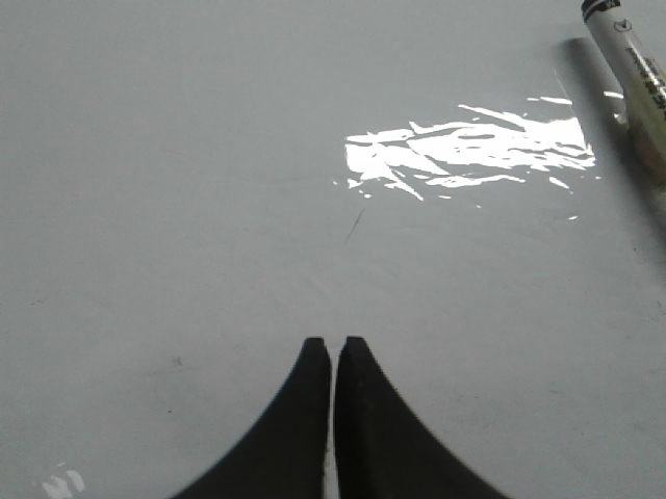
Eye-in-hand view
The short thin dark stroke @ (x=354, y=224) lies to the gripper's right.
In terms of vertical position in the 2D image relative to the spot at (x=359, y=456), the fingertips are further up.
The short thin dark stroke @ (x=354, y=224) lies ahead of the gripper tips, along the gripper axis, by 4.1 inches.
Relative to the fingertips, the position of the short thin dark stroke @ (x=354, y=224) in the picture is higher.
